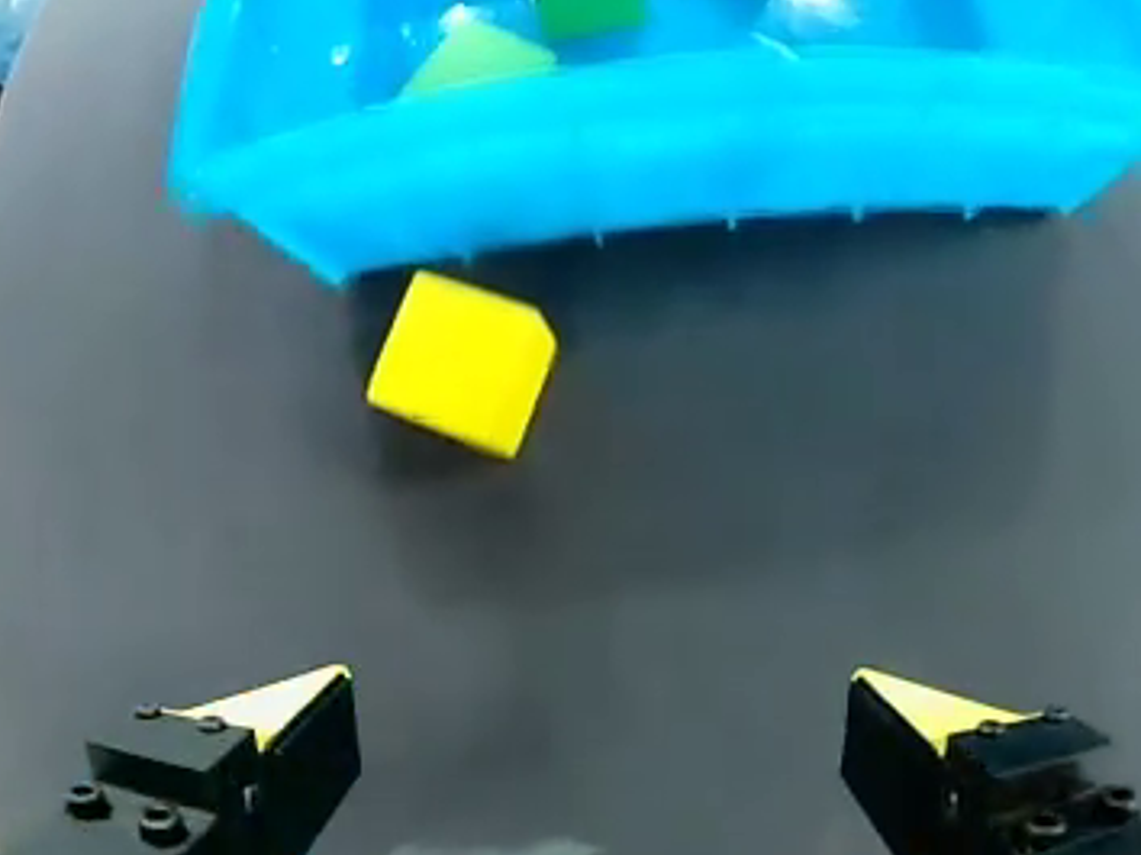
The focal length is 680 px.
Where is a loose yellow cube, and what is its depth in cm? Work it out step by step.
Position in the image: (465, 362)
Opposite edges: (438, 434), (491, 292)
Size in the image = sqrt((491 - 438)**2 + (434 - 292)**2) = 152 px
Actual size ~ 3.3 cm
Depth = focal length * actual size / size in the image = 680 * 3.3 / 152 = 14.8 cm
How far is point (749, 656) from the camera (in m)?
0.158
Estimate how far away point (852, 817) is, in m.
0.150
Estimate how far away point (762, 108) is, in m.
0.108
